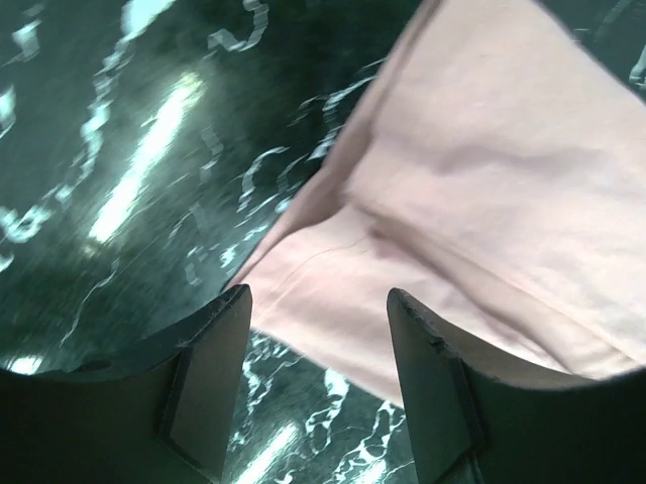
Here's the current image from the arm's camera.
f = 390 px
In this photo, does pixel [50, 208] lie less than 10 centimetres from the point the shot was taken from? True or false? False
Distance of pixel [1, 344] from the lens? 22.6 centimetres or so.
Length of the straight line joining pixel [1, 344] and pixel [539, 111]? Estimated: 33.5 centimetres.
